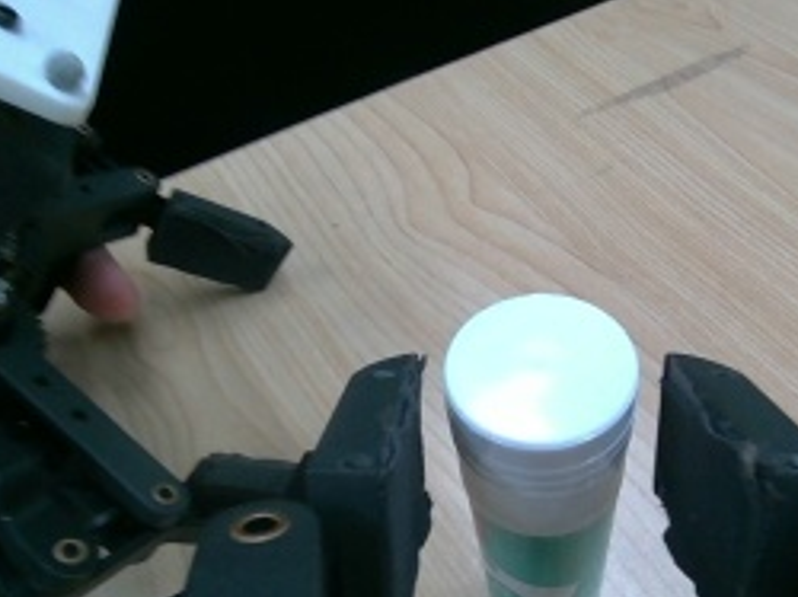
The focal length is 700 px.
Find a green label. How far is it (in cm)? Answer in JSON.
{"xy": [544, 573], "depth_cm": 11.5}
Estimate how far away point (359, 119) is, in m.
0.299
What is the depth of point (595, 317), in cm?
9.3
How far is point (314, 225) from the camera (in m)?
0.259
